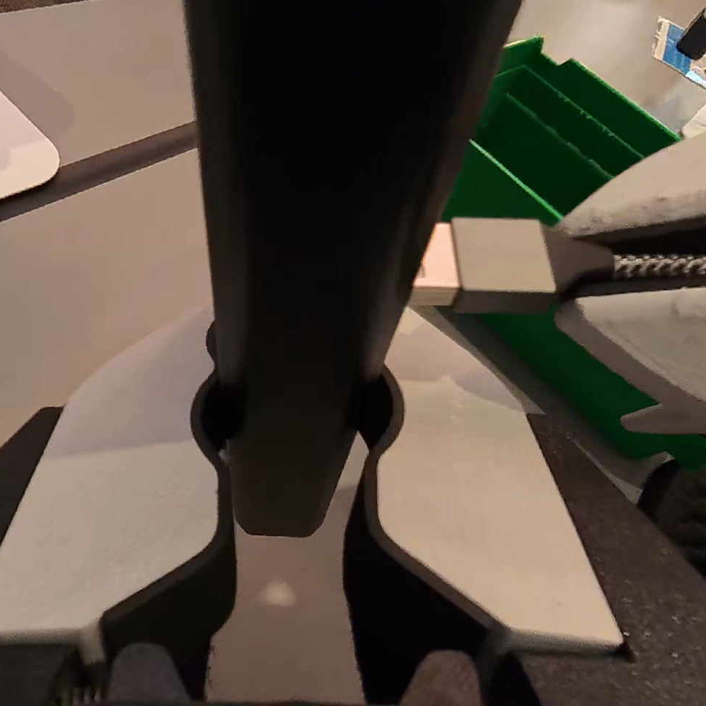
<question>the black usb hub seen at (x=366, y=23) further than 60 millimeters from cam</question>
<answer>No.</answer>
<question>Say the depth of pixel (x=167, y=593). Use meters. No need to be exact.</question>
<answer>0.07</answer>
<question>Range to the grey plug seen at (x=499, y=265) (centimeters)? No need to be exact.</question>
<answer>9</answer>
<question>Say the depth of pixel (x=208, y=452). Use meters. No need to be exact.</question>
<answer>0.09</answer>
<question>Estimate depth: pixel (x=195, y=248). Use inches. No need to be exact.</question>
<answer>14</answer>
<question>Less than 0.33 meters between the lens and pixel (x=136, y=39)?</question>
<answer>No.</answer>
